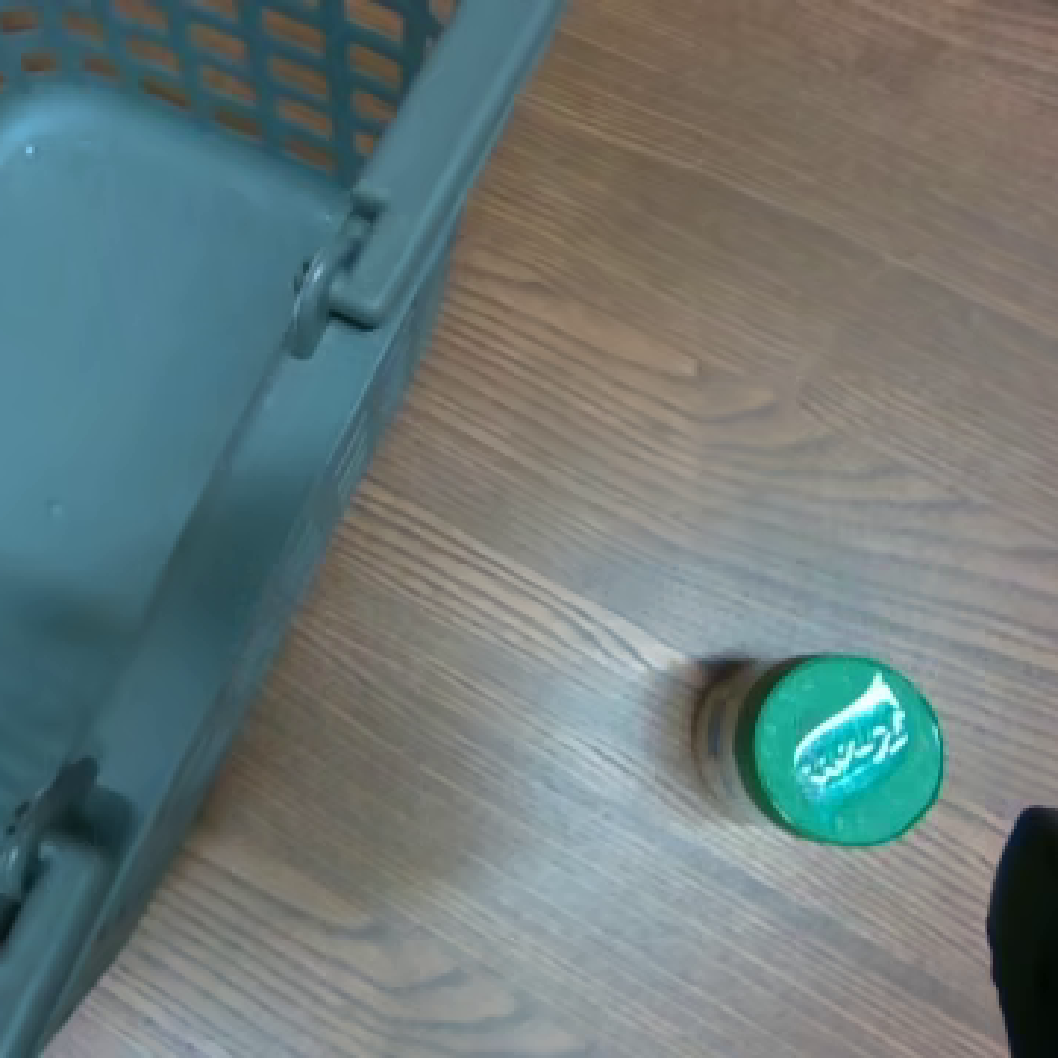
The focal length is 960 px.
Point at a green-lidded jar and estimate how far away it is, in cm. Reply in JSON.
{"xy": [815, 724], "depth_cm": 32.6}
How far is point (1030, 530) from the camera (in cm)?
42.2
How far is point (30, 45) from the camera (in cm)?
43.1
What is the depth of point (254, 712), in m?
0.42
